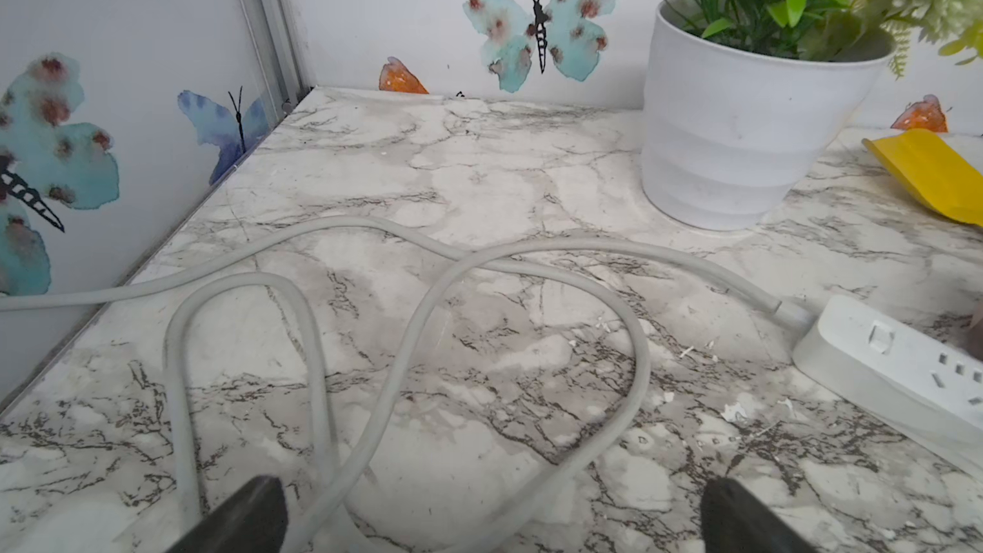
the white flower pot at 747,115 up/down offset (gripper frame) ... Up by 4.2 cm
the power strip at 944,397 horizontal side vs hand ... Right
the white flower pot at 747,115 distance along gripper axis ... 17.4 cm
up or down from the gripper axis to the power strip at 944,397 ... Down
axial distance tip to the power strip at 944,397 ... 7.8 cm
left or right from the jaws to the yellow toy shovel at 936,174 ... Right
